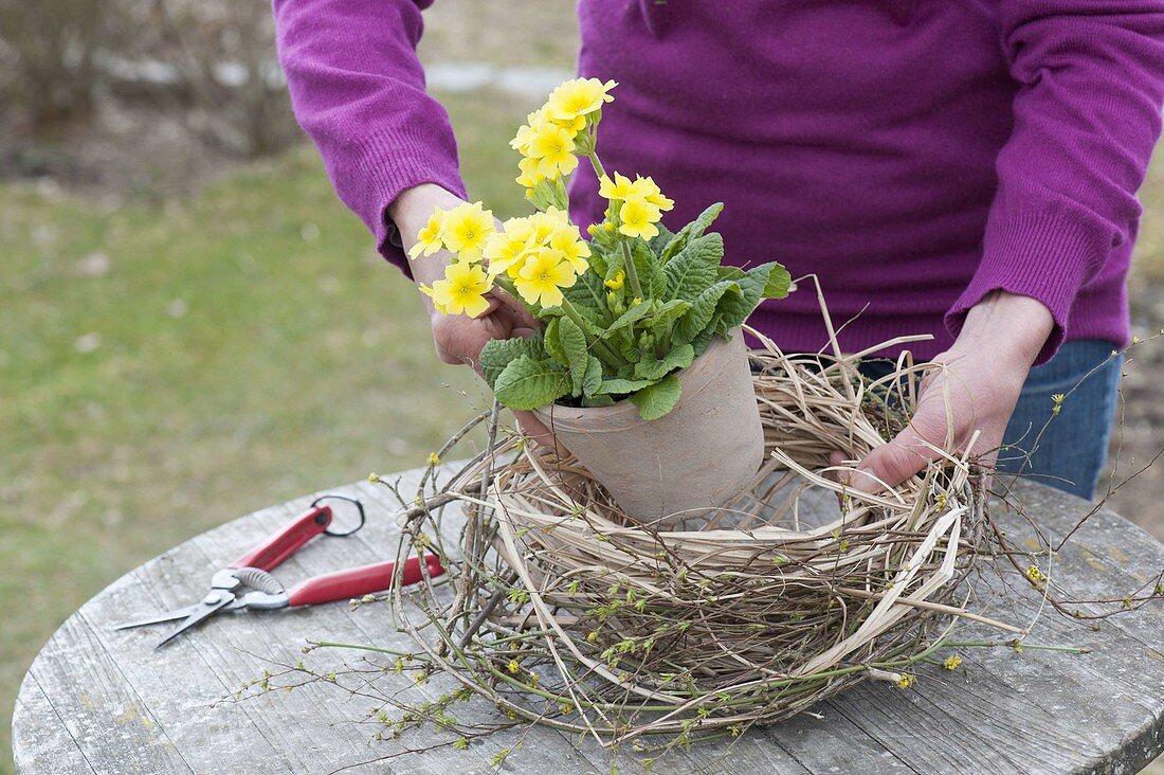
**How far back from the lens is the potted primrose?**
It's about 104.0 centimeters away.

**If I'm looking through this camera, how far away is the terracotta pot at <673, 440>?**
It's about 108.6 centimeters away.

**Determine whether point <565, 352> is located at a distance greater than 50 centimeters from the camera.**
Yes.

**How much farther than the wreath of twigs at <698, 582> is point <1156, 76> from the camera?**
My estimate is 20.5 centimeters.

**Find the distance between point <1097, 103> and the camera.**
Looks like 121.6 centimeters.

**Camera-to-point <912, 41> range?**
Depth: 128.3 centimeters.

